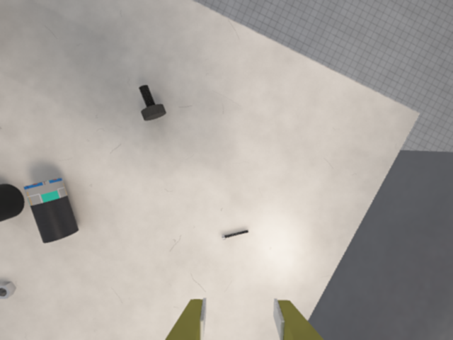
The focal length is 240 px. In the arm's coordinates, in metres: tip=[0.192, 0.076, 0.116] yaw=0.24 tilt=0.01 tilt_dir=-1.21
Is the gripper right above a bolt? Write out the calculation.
Bolt: at (234, 234)
Spot straight below the gripper: (232, 226)
Gap right in the image ~ 0.002 m
Gap up in the image ~ -0.008 m
Image right, in the arm's axes = (cos(yaw), sin(yaw)) = (cos(0.24), sin(0.24)) = (0.971, 0.238)
Image up, in the arm's axes = (-sin(yaw), cos(yaw)) = (-0.238, 0.971)
Move = gap right * image right + gap up * image up = 0.002 * (0.971, 0.238) + (-0.008) * (-0.238, 0.971) = (0.004, -0.007) m
Target = tip + move = (0.192, 0.076) + (0.004, -0.007) = (0.196, 0.069) m
Length of the move = sqrt(0.004**2 + (-0.007)**2) = 0.008 m
Lined up (within 0.02 m)? 0.008 < 0.02, so yes
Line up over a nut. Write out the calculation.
Nut: at (6, 290)
Spot straight below the gripper: (232, 226)
Gap right in the image ~ -0.257 m
Gap up in the image ~ -0.075 m
Image right, in the arm's axes = (cos(yaw), sin(yaw)) = (cos(0.24), sin(0.24)) = (0.971, 0.238)
Image up, in the arm's axes = (-sin(yaw), cos(yaw)) = (-0.238, 0.971)
Move = gap right * image right + gap up * image up = -0.257 * (0.971, 0.238) + (-0.075) * (-0.238, 0.971) = (-0.232, -0.134) m
Target = tip + move = (0.192, 0.076) + (-0.232, -0.134) = (-0.040, -0.058) m
Length of the move = sqrt((-0.232)**2 + (-0.134)**2) = 0.268 m
Lined up already (within 0.02 m)? 0.268 >= 0.02, so no
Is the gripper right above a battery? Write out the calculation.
Battery: at (52, 210)
Spot straight below the gripper: (232, 226)
Gap right in the image ~ -0.183 m
Gap up in the image ~ 0.026 m
Image right, in the arm's axes = (cos(yaw), sin(yaw)) = (cos(0.24), sin(0.24)) = (0.971, 0.238)
Image up, in the arm's axes = (-sin(yaw), cos(yaw)) = (-0.238, 0.971)
Move = gap right * image right + gap up * image up = -0.183 * (0.971, 0.238) + 0.026 * (-0.238, 0.971) = (-0.184, -0.018) m
Target = tip + move = (0.192, 0.076) + (-0.184, -0.018) = (0.008, 0.058) m
Length of the move = sqrt((-0.184)**2 + (-0.018)**2) = 0.185 m
Lined up (within 0.02 m)? 0.185 >= 0.02, so no
